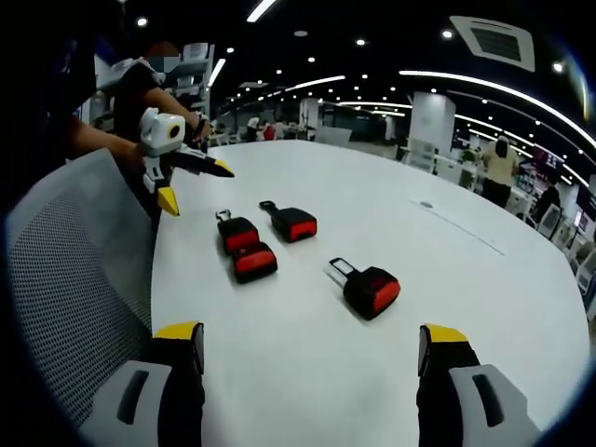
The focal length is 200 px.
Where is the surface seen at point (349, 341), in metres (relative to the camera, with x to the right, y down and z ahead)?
(0.043, 0.104, 0.162)

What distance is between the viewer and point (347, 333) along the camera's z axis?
0.17m

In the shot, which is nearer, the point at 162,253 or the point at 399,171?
the point at 162,253

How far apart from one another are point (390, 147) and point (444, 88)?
8.230ft

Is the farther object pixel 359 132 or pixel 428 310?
pixel 359 132

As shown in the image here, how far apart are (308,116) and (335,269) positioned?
20.887 feet

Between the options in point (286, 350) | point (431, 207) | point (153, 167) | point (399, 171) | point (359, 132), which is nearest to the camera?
point (286, 350)

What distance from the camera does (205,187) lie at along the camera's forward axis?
0.51 metres

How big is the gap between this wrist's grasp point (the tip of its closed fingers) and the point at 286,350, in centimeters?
5.6

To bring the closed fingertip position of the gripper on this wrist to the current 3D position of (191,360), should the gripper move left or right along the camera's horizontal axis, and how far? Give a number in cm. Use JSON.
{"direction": "left", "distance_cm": 5.0}

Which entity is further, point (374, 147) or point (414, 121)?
point (374, 147)

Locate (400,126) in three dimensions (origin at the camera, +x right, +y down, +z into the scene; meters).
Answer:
(2.846, -3.069, 4.700)

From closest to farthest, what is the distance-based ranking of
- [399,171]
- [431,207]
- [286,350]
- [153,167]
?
[286,350]
[153,167]
[431,207]
[399,171]

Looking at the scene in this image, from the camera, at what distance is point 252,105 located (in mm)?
5225

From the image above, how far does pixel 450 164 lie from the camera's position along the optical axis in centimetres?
239.7

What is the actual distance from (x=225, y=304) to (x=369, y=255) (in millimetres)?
205

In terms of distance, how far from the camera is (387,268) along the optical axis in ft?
0.83

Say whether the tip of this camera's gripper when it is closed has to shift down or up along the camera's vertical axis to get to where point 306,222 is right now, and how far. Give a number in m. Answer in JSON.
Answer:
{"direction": "up", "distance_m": 0.075}

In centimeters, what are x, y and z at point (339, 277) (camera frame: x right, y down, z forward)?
(4.4, 5.8, 23.7)

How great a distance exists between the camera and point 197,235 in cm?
30.1

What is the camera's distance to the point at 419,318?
0.18 m

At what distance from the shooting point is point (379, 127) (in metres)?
5.06

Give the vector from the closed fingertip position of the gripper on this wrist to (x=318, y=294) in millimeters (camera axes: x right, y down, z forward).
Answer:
(13, 10, 88)

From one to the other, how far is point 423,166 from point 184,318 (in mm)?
3604

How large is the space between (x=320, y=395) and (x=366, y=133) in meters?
6.27

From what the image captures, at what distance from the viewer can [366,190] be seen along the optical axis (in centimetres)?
53.8

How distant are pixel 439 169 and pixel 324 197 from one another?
10.344 ft
